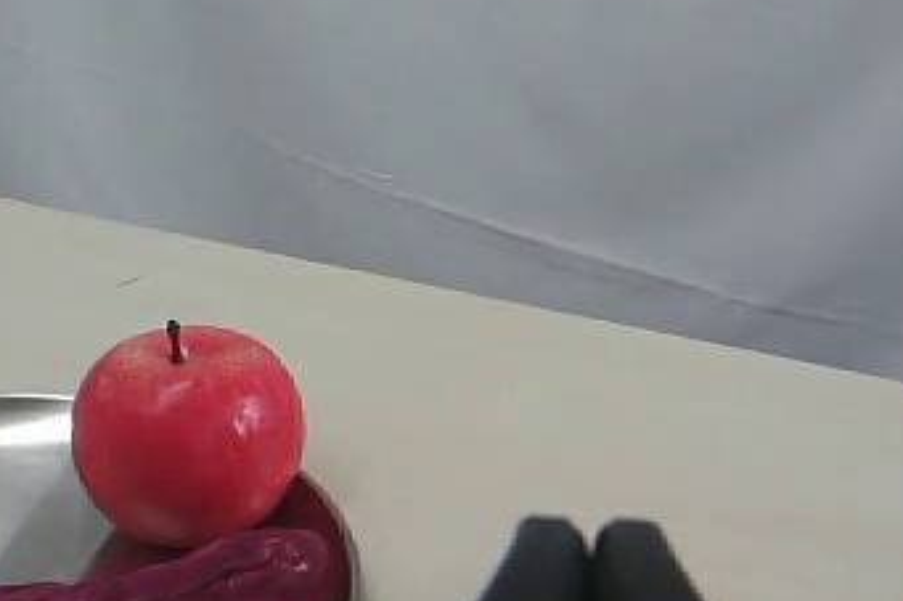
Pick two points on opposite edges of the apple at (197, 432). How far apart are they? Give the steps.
Physical span ≈ 8.4 cm
Opposite edges: (72, 432), (308, 432)
Span in pixels = 308 − 72 = 236 px
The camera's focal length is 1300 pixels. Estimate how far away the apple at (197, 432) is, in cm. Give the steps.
Depth = focal length × physical span / span in pixels = 1300 × 8.4 / 236 = 46.3 cm
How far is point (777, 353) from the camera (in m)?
1.073
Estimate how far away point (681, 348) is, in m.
0.709
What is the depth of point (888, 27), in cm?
96.1
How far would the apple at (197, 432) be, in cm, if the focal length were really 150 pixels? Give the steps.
Depth = focal length × physical span / span in pixels = 150 × 8.4 / 236 = 5.3 cm
